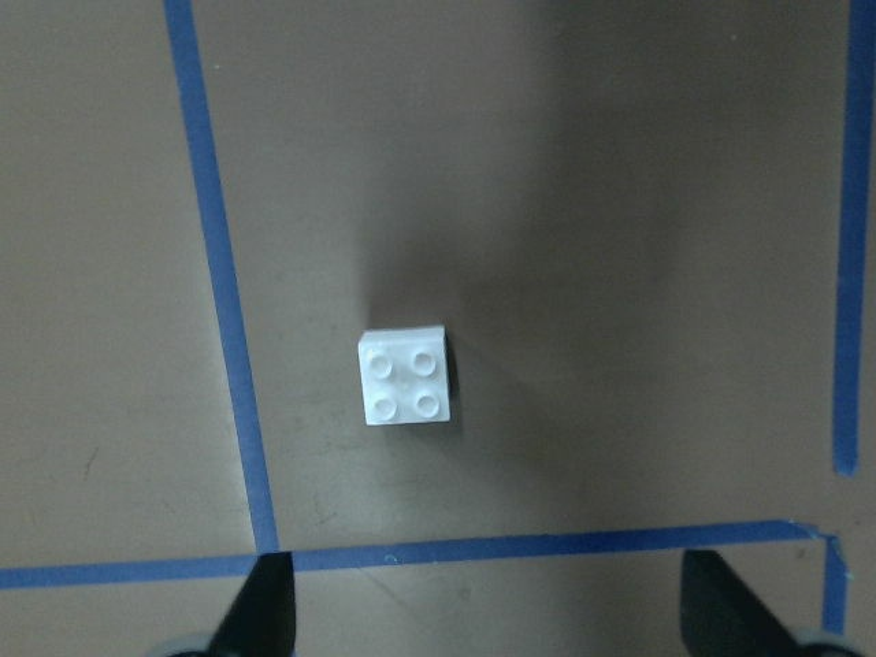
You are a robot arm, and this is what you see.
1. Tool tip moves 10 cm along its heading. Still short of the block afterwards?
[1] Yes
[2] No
[2]
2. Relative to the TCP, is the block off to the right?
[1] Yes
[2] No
[2]
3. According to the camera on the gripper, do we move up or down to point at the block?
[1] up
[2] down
[1]
